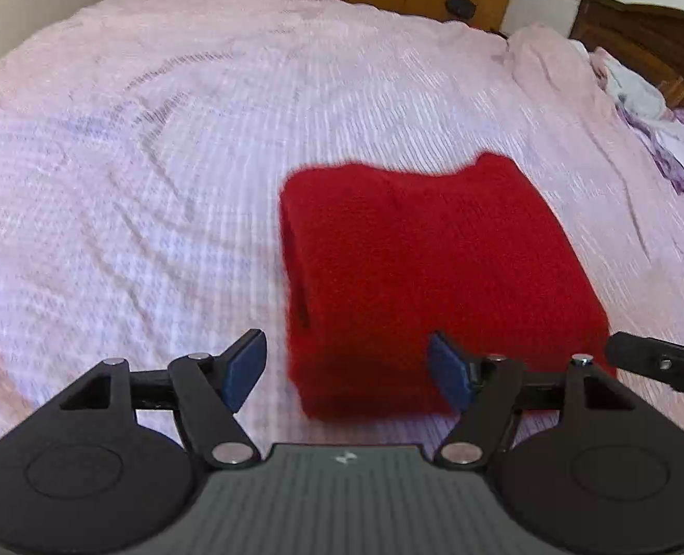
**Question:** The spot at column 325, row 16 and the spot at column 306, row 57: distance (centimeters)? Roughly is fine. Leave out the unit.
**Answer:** 47

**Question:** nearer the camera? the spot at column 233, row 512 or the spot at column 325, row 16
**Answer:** spot at column 233, row 512

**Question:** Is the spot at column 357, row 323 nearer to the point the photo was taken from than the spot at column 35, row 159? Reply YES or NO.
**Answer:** YES

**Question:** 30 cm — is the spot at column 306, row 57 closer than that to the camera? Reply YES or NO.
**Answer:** NO

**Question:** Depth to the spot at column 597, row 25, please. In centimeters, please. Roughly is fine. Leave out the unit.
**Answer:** 134

